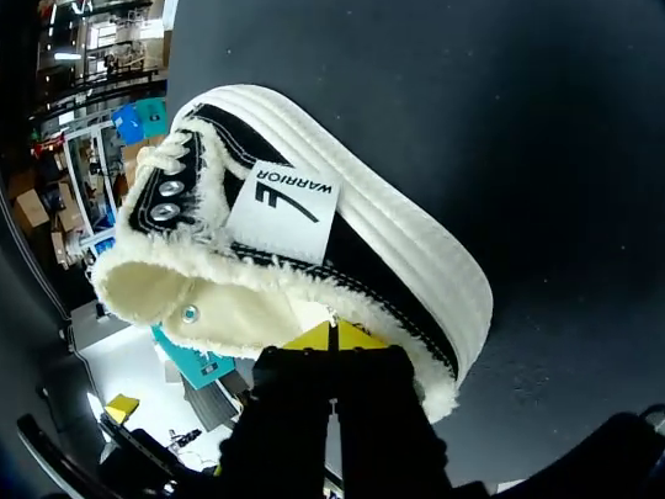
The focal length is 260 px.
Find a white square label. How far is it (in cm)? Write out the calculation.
Position in the image: (282, 208)
Opposite edges: (238, 198), (331, 223)
Span in the image = sqrt((331 - 238)**2 + (223 - 198)**2) = 96 px
True span ~ 3.4 cm
Distance from the camera = focal length * true span / span in the image = 260 * 3.4 / 96 = 9.2 cm
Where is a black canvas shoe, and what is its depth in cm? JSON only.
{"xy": [373, 259], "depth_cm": 8.4}
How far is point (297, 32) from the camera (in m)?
0.12
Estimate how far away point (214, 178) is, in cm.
10.0
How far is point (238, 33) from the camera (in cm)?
16.0
